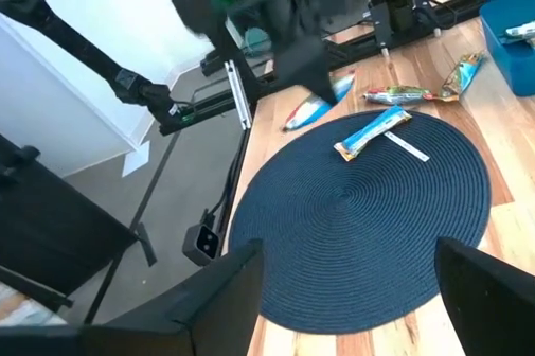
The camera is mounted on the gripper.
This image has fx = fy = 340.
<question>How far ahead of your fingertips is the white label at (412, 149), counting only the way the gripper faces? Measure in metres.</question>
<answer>0.388 metres forward.</answer>
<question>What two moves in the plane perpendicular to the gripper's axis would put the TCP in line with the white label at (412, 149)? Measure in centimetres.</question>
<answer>Go 12.5 centimetres right and 6.3 centimetres down.</answer>
